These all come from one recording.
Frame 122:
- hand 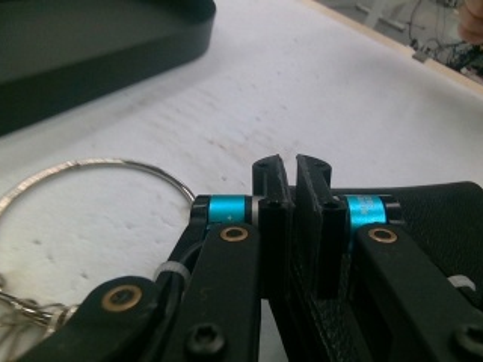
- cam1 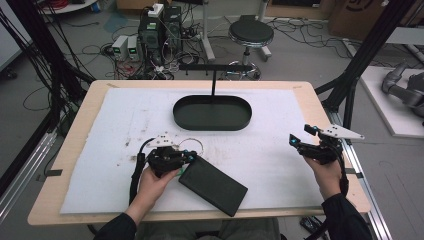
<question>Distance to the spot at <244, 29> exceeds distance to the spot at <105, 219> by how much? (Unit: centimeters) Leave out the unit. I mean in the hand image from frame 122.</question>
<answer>19.5</answer>
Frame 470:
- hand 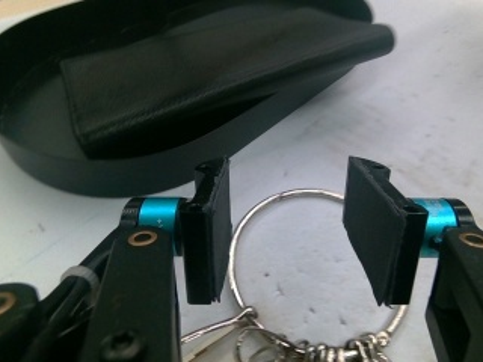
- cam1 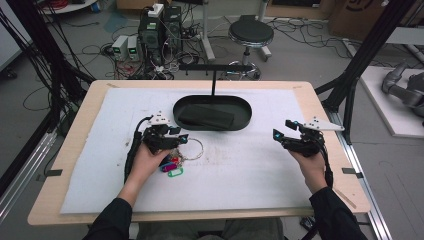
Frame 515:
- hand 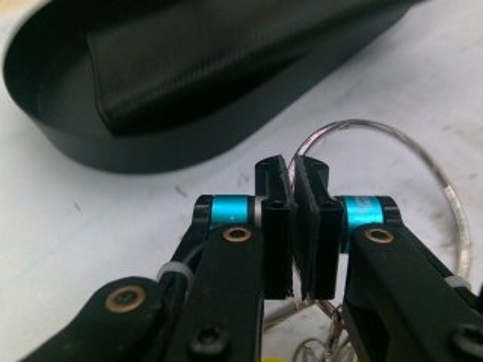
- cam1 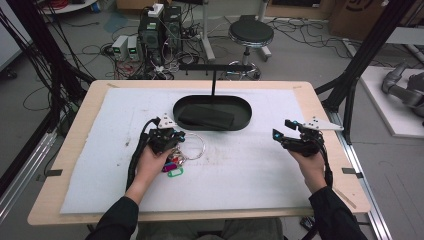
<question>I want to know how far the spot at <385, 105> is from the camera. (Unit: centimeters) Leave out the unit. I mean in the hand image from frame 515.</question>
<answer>18.2</answer>
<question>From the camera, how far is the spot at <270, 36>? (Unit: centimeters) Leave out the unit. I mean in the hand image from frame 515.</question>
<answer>15.1</answer>
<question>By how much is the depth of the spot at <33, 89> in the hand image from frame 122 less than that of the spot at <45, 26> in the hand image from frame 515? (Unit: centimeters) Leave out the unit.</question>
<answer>3.8</answer>
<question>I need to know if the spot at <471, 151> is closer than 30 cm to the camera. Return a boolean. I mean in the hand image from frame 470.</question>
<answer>true</answer>
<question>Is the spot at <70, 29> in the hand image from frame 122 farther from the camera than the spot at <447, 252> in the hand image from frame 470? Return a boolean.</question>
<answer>true</answer>
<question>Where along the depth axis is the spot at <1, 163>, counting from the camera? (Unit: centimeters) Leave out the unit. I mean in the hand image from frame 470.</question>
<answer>18.3</answer>
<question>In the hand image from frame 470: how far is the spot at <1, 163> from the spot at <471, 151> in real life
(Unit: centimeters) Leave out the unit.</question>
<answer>28.8</answer>
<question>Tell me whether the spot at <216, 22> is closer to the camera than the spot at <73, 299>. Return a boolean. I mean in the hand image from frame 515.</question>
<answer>false</answer>
